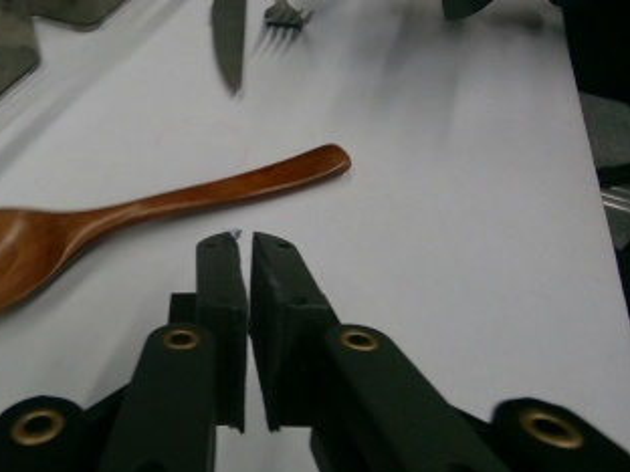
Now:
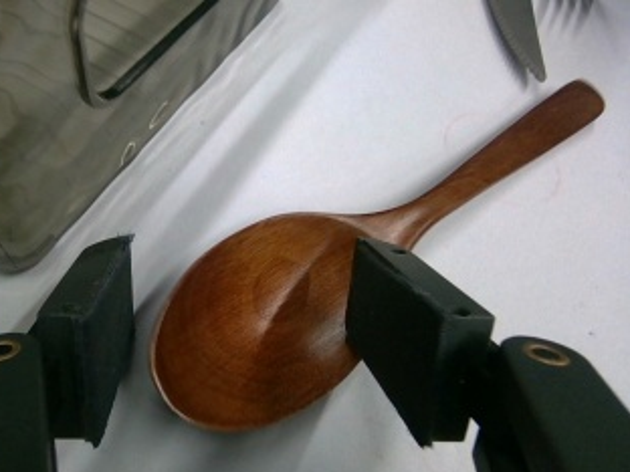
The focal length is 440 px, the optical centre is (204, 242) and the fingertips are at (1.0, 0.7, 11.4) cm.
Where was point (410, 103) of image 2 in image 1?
[135, 120]
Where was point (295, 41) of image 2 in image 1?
[51, 89]
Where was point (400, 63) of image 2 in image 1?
[134, 93]
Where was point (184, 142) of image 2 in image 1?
out of view
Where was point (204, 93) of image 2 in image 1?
out of view
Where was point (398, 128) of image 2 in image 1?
[121, 138]
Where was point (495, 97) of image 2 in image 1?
[207, 108]
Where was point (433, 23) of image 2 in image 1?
[167, 63]
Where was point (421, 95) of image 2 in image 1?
[145, 113]
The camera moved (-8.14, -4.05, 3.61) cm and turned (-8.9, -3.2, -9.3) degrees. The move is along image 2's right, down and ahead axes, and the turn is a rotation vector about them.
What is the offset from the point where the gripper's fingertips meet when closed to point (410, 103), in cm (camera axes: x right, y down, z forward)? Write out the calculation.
Match in image 1: (135, 120)
Lens distortion: small
Corrected for the turn = (135, 120) rotated by (8.9, 3.2, 9.3) degrees = (184, 35)
Parallax in x = 184 - 410 = -226 px
Pixels from centre = 184 - 204 = -20 px
Depth = (focal length * move right - pixels from centre * move ahead) / parallax = (440 * (-8.14) - (-20) * 3.61) / (-226) = (-3581.6 - (-72.2)) / (-226) = -3509.4 / (-226) = 15.5 cm
Right of the camera = (x - centre x) * depth / focal length = (410 - 204) * 15.5 / 440 = 7.3 cm
Down from the camera = (y - centre y) * depth / focal length = (103 - 242) * 15.5 / 440 = -4.9 cm
Offset = (right, down, depth) - fingertips = (7.3, -4.9, 15.5) - (1.0, 0.7, 11.4) = (6.3, -5.6, 4.1) cm
Is that point where the fingertips would close? no
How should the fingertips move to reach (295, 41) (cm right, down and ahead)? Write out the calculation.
Match in image 1: (51, 89)
Lens distortion: small
Corrected for the turn = (51, 89) rotated by (8.9, 3.2, 9.3) degrees = (102, -12)
Parallax in x = 102 - 295 = -193 px
Pixels from centre = 102 - 204 = -102 px
Depth = (focal length * move right - pixels from centre * move ahead) / parallax = (440 * (-8.14) - (-102) * 3.61) / (-193) = (-3581.6 - (-368.22)) / (-193) = -3213.38 / (-193) = 16.6 cm
Right of the camera = (x - centre x) * depth / focal length = (295 - 204) * 16.6 / 440 = 3.4 cm
Down from the camera = (y - centre y) * depth / focal length = (41 - 242) * 16.6 / 440 = -7.6 cm
Offset = (right, down, depth) - fingertips = (3.4, -7.6, 16.6) - (1.0, 0.7, 11.4) = (2.4, -8.3, 5.2) cm
Is that point where the fingertips would close? no
